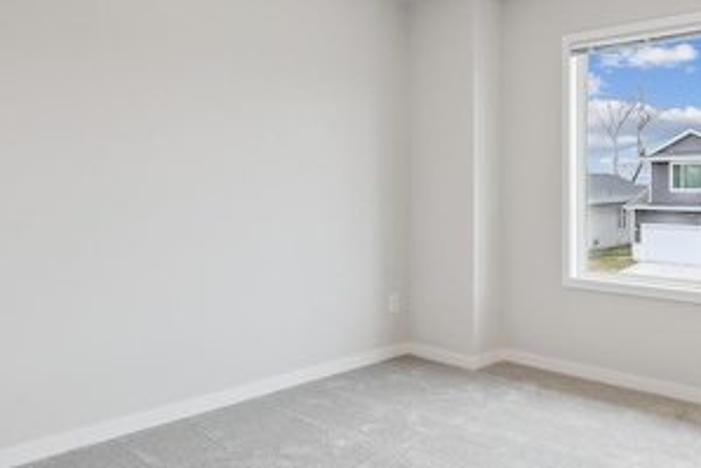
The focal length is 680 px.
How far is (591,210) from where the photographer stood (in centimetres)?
415

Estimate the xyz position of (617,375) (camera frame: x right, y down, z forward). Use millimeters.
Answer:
(1597, 846, 3863)

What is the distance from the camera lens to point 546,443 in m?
3.08

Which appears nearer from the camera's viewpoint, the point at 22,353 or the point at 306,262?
the point at 22,353

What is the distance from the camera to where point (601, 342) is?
3.95 meters

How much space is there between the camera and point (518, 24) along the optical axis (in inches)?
169

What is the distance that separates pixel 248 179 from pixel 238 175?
6 cm

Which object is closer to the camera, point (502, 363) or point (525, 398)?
point (525, 398)

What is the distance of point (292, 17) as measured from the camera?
4.07 metres

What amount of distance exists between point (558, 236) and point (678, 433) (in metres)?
1.46

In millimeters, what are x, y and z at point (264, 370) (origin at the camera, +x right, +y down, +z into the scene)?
(-444, 765, 4077)

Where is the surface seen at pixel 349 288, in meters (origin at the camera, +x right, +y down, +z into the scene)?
(0.03, 0.34, 4.46)

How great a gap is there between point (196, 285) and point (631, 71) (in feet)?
9.11

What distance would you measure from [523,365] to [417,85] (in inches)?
79.8

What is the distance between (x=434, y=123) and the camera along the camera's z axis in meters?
4.54

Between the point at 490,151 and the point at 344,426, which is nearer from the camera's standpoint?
the point at 344,426

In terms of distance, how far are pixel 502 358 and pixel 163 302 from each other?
2.16 meters

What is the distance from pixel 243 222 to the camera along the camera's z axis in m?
3.96

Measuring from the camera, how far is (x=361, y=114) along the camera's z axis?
14.6 feet

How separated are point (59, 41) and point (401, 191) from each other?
223 centimetres

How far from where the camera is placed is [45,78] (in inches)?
129
